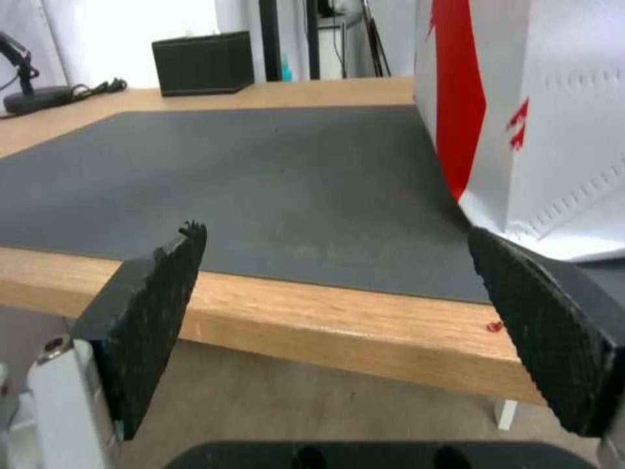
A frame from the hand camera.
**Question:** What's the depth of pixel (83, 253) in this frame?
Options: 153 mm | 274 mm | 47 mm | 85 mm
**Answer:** 274 mm

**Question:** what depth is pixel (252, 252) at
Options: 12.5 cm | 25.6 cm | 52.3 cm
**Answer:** 25.6 cm

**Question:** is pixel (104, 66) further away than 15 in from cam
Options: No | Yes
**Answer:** Yes

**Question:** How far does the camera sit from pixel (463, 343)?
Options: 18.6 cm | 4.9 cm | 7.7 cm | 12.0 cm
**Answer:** 18.6 cm

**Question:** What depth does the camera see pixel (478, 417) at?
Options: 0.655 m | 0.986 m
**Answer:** 0.986 m

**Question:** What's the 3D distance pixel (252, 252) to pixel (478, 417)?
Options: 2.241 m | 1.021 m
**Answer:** 1.021 m

